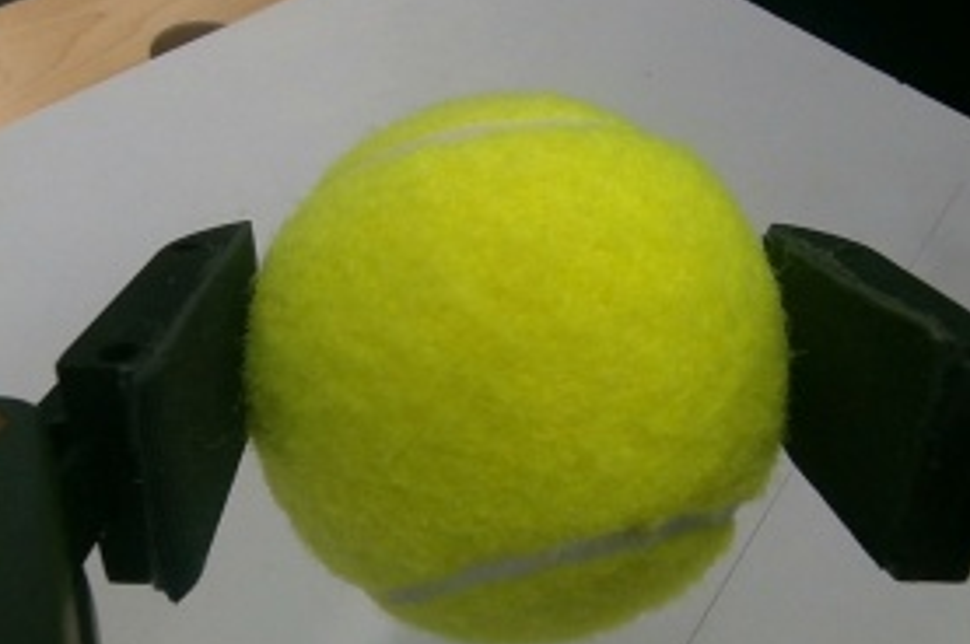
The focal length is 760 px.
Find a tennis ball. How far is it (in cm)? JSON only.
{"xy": [516, 362], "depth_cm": 8.0}
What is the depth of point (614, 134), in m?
0.092
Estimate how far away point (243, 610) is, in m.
0.197
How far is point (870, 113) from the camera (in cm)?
38.7
